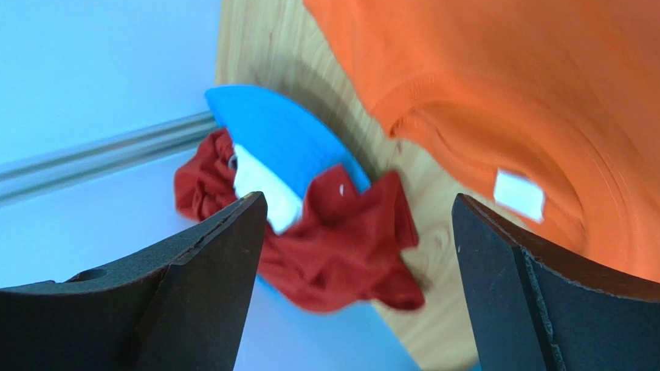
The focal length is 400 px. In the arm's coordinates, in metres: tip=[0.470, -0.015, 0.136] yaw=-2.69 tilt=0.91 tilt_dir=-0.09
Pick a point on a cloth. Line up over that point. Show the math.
Cloth: pixel (333, 265)
Where the gripper would land: (511, 132)
Error right in the image ≈ -0.092 m
Error up in the image ≈ -0.122 m
Image right, in the arm's axes = (cos(yaw), sin(yaw)) = (cos(-2.69), sin(-2.69)) = (-0.900, -0.436)
Image up, in the arm's axes = (-sin(yaw), cos(yaw)) = (0.436, -0.900)
Move = error right × image right + error up × image up = -0.092 × (-0.900, -0.436) + (-0.122) × (0.436, -0.900) = (0.030, 0.150) m
Goal = tip + move = (0.470, -0.015) + (0.030, 0.150) = (0.500, 0.135) m
Length of the move = √(0.030² + 0.150²) = 0.153 m
Lined up already (within 0.02 m)? 0.153 ≥ 0.02, so no
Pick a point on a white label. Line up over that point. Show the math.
White label: pixel (519, 194)
Where the gripper would land: (511, 132)
Error right in the image ≈ 0.012 m
Error up in the image ≈ -0.033 m
Image right, in the arm's axes = (cos(yaw), sin(yaw)) = (cos(-2.69), sin(-2.69)) = (-0.900, -0.436)
Image up, in the arm's axes = (-sin(yaw), cos(yaw)) = (0.436, -0.900)
Move = error right × image right + error up × image up = 0.012 × (-0.900, -0.436) + (-0.033) × (0.436, -0.900) = (-0.025, 0.024) m
Goal = tip + move = (0.470, -0.015) + (-0.025, 0.024) = (0.445, 0.009) m
Length of the move = √((-0.025)² + 0.024²) = 0.035 m
Lined up already (within 0.02 m)? 0.035 ≥ 0.02, so no
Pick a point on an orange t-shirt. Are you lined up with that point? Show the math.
Orange t-shirt: pixel (538, 50)
Where the gripper would land: (511, 132)
Error right in the image ≈ 0.003 m
Error up in the image ≈ 0.045 m
Image right, in the arm's axes = (cos(yaw), sin(yaw)) = (cos(-2.69), sin(-2.69)) = (-0.900, -0.436)
Image up, in the arm's axes = (-sin(yaw), cos(yaw)) = (0.436, -0.900)
Move = error right × image right + error up × image up = 0.003 × (-0.900, -0.436) + 0.045 × (0.436, -0.900) = (0.017, -0.042) m
Goal = tip + move = (0.470, -0.015) + (0.017, -0.042) = (0.487, -0.057) m
Length of the move = √(0.017² + (-0.042)²) = 0.045 m
Lined up (within 0.02 m)? 0.045 ≥ 0.02, so no
